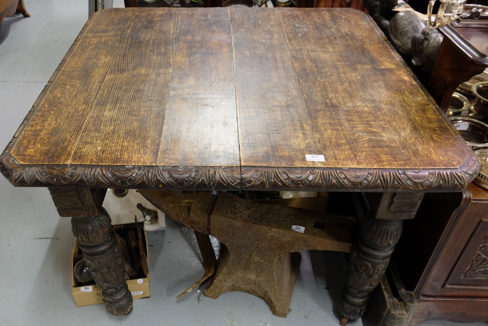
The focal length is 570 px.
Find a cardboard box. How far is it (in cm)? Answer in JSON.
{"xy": [94, 291], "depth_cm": 188.0}
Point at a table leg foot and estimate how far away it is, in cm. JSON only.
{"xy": [104, 260], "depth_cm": 167.2}
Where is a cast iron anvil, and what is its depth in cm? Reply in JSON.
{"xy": [255, 240], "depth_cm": 178.3}
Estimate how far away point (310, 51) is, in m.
1.806
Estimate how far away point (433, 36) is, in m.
1.696
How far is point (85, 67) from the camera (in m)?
1.693
